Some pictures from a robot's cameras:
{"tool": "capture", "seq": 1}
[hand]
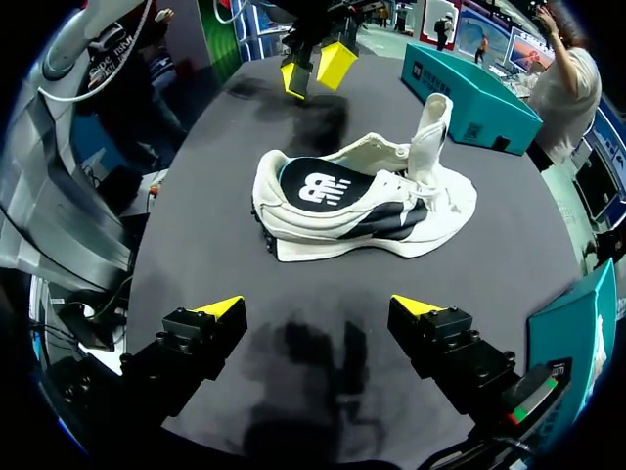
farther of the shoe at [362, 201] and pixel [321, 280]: Pixel [321, 280].
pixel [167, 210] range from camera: 11.5 in.
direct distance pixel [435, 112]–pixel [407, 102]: 14.9 in.
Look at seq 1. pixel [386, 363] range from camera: 7.0 in.
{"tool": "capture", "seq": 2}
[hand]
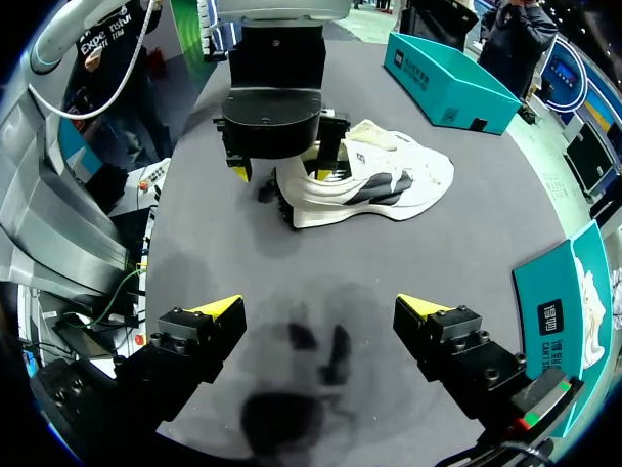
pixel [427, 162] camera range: 10.9 in.
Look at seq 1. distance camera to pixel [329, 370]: 7.1 in.
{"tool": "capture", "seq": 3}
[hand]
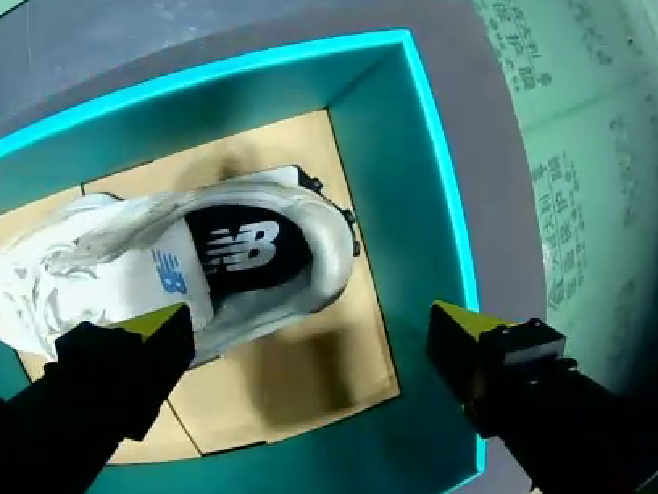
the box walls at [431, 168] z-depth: 6.0 in.
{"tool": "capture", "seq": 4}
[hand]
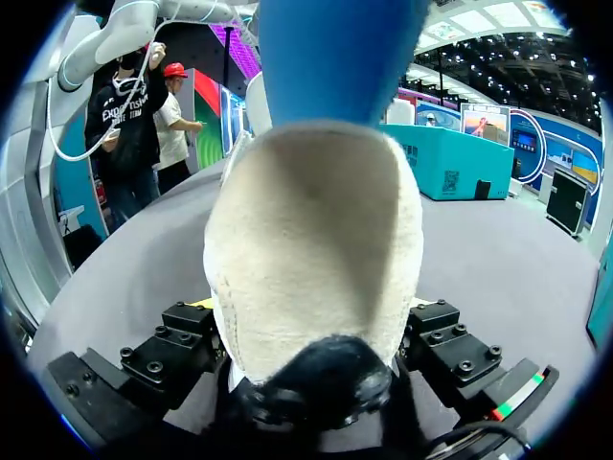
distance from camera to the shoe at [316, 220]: 2.1 in.
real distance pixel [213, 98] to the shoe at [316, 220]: 241.3 in.
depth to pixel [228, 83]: 210.8 in.
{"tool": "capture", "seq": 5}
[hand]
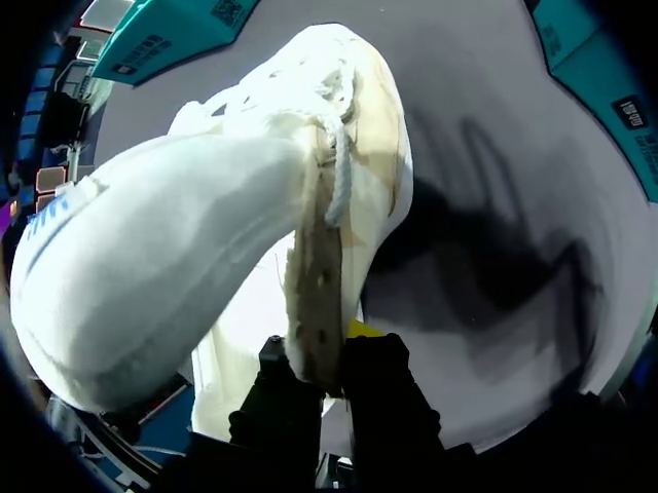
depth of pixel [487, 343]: 6.1 in.
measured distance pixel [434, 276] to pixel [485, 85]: 6.9 in.
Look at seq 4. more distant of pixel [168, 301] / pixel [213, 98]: Pixel [213, 98].
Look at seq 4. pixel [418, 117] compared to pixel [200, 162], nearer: Pixel [200, 162].
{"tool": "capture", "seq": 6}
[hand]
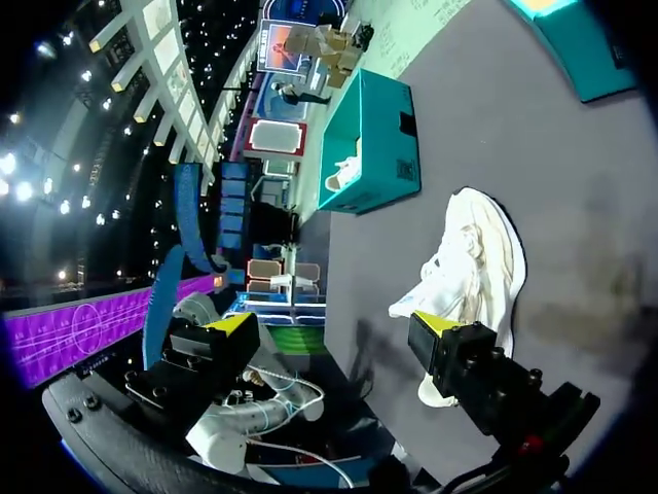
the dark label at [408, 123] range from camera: 16.7 in.
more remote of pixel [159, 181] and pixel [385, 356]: Pixel [159, 181].
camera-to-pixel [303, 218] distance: 250.6 in.
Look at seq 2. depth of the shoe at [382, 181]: 9.9 in.
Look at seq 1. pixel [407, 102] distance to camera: 17.1 in.
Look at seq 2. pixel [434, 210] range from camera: 12.5 in.
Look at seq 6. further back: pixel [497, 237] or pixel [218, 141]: Pixel [218, 141].
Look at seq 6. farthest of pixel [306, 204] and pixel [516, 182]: Pixel [306, 204].
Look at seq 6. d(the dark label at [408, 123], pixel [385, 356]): 22.2 in.
